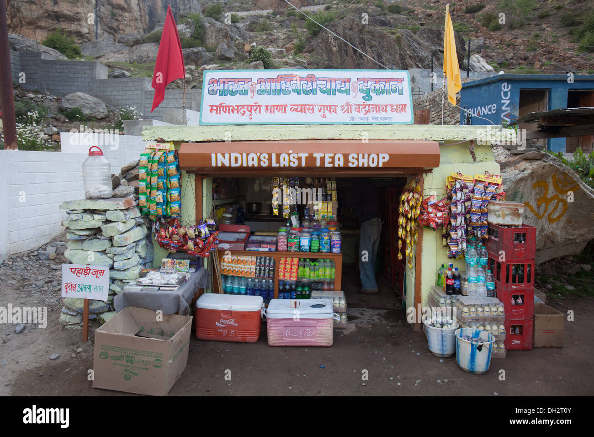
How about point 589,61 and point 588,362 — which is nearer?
point 588,362

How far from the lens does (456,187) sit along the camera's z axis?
5.40 meters

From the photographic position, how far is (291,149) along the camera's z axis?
5.27m

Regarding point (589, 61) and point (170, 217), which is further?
point (589, 61)

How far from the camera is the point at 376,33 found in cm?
2842

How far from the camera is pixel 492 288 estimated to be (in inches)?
206

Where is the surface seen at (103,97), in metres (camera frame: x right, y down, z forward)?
(-9.10, -5.68, 17.38)

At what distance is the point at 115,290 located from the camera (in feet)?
17.1

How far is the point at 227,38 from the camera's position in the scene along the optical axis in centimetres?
2961

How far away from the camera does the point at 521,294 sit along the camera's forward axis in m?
5.09

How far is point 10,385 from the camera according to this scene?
4.25 meters

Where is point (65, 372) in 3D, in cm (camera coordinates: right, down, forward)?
(-284, 189, 454)

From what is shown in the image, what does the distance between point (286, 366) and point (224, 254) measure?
2.31m

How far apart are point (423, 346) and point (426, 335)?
6.3 inches

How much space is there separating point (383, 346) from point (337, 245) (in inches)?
69.0

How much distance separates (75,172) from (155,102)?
3.79m

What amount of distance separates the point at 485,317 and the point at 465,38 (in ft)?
130

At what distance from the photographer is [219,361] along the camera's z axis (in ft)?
16.1

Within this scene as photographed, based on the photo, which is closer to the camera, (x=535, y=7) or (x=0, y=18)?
(x=0, y=18)

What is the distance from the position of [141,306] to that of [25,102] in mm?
15007

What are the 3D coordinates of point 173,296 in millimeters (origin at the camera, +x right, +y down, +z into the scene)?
(-1587, 1000, 4746)
